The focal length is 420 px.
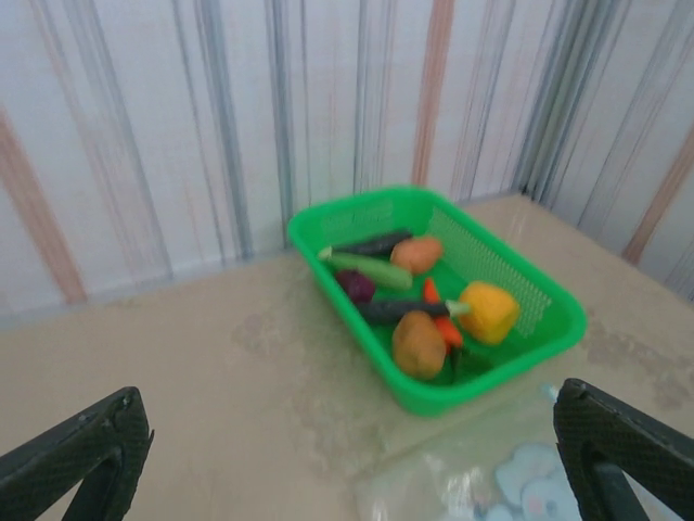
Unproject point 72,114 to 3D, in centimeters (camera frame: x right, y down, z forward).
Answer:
(-32.7, -17.3, 50.5)

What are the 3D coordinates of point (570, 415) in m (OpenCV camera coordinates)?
(0.048, 0.033, 0.087)

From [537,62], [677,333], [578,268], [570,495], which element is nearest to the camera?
[570,495]

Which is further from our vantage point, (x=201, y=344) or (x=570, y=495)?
(x=201, y=344)

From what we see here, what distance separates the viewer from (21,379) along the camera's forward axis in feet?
1.681

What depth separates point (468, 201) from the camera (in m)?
0.891

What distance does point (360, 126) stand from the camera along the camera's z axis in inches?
27.23

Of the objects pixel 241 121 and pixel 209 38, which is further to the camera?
pixel 241 121

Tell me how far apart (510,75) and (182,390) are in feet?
2.456

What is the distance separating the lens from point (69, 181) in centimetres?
54.5

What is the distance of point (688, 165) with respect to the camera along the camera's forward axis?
0.666m

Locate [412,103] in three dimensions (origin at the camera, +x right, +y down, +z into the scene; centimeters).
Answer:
(11.8, -26.0, 71.1)

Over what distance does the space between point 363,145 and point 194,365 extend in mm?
433

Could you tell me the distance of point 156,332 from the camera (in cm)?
57.3

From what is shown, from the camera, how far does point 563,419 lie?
90 mm

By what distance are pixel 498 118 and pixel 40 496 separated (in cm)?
88.1

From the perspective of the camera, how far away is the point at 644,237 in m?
0.755

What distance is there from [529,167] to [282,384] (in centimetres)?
71.7

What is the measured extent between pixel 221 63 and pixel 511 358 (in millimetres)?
534

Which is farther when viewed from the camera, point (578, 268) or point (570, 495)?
point (578, 268)

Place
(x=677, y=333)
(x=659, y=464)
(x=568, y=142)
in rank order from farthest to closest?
(x=568, y=142) > (x=677, y=333) > (x=659, y=464)

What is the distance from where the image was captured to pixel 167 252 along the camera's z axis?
663 millimetres

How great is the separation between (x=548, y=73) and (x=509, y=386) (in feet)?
2.019
